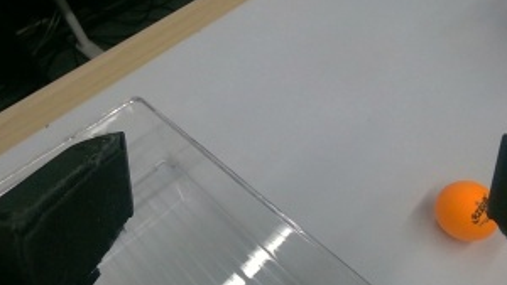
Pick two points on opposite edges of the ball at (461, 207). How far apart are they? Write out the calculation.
Real span: about 4.0 cm
Edges: (456, 181), (470, 242)
Span in pixels = sqrt((470 - 456)^2 + (242 - 181)^2) = 63 px
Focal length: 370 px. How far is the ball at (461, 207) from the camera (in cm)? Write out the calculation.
Depth = focal length * real span / span in pixels = 370 * 4.0 / 63 = 23.5 cm
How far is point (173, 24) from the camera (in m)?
0.522
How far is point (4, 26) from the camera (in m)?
1.186
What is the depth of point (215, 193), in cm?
30.4
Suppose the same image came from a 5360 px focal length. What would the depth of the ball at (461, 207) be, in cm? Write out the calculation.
Depth = focal length * real span / span in pixels = 5360 * 4.0 / 63 = 340.3 cm
